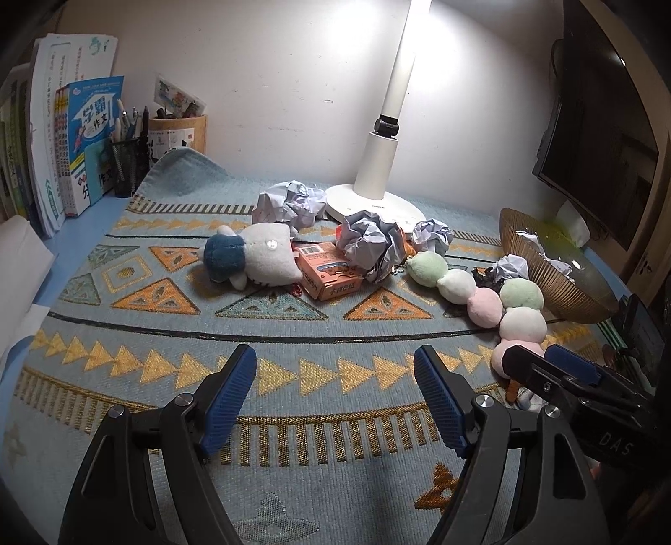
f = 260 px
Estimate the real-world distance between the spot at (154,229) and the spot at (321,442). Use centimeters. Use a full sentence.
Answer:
The estimated distance from the spot at (321,442) to the spot at (154,229) is 27.9 centimeters.
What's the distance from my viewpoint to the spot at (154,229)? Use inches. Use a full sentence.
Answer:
The spot at (154,229) has a depth from the camera of 9.6 inches.
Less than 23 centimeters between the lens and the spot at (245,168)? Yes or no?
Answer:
No
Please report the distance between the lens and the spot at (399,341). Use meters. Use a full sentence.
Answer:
The range from the camera to the spot at (399,341) is 0.194 meters.
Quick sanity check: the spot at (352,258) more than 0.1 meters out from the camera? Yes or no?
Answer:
Yes
